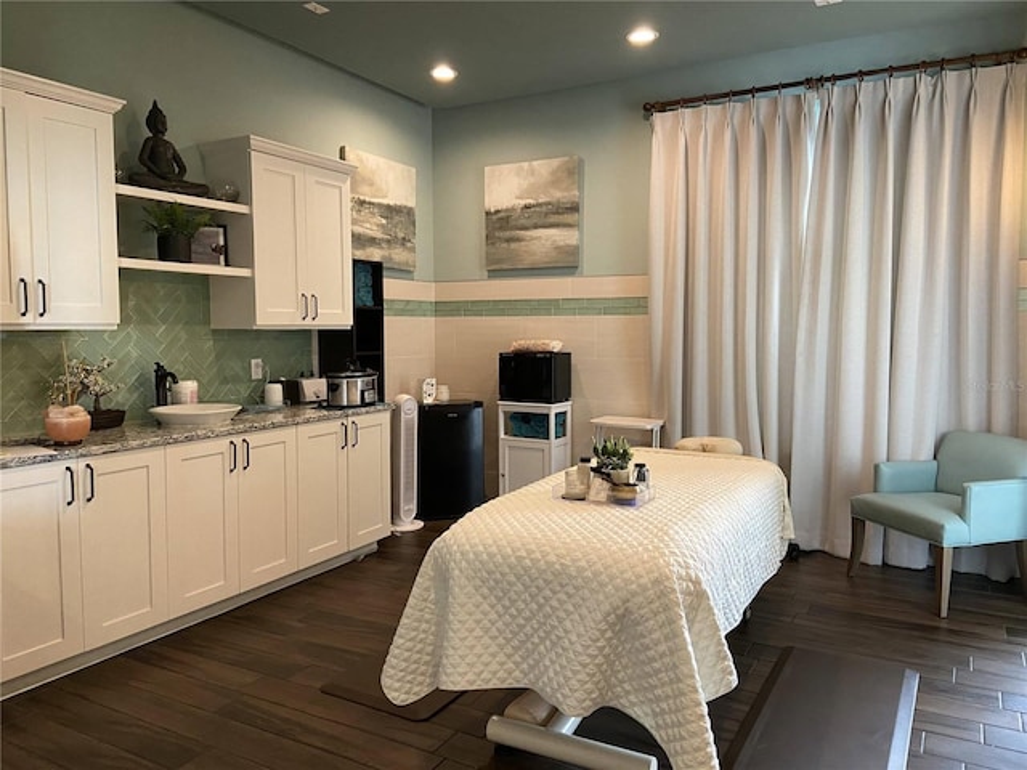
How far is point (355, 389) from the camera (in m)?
4.309
